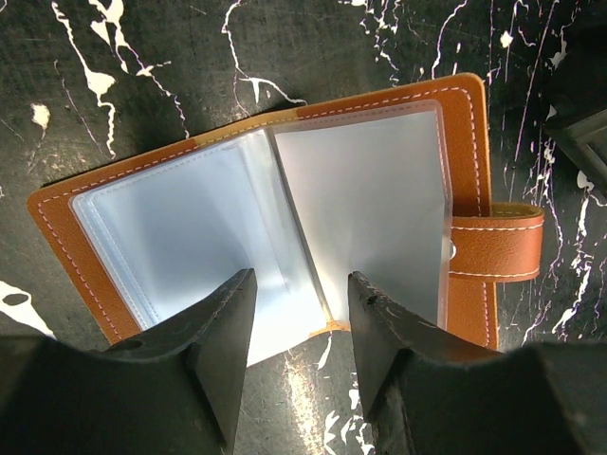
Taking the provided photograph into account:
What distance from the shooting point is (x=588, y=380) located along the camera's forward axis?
32 millimetres

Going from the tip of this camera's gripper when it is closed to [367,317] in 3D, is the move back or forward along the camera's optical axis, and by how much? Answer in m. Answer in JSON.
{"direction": "back", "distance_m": 0.042}

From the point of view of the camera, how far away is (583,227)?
227 mm

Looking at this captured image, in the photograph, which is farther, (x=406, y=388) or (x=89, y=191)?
(x=89, y=191)

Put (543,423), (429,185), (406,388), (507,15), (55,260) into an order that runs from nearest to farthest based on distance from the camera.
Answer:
1. (543,423)
2. (406,388)
3. (429,185)
4. (55,260)
5. (507,15)

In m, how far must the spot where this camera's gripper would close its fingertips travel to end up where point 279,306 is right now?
0.026

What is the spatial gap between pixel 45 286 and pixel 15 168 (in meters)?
0.043

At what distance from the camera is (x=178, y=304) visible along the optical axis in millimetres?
152

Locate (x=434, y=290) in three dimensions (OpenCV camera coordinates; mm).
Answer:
(44, 20, 124)

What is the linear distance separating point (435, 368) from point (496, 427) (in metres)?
0.011

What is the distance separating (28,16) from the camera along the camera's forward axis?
109 millimetres

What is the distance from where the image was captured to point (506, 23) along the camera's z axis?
0.163m

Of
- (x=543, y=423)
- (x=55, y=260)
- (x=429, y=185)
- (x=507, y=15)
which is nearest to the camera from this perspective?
(x=543, y=423)

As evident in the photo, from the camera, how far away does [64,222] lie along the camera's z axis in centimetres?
12.8

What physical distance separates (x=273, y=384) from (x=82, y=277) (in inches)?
3.97

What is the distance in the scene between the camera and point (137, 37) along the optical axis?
0.119 m

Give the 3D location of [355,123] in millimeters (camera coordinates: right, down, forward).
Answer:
(16, -34, 116)

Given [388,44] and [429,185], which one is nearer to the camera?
[429,185]

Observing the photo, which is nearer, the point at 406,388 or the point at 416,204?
the point at 406,388

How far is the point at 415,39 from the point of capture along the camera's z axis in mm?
151

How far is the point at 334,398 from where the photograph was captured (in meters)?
0.200

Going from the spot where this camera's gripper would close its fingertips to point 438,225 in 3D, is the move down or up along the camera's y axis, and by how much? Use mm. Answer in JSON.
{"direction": "up", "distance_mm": 21}

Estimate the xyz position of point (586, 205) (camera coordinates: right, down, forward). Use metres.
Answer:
(0.170, -0.016, 0.221)

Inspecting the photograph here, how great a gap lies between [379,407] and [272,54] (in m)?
0.120

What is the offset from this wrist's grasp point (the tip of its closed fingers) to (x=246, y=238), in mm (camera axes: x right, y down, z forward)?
(-22, -16, 4)

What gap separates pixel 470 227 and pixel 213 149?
9.1 centimetres

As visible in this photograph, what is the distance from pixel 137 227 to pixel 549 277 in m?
0.238
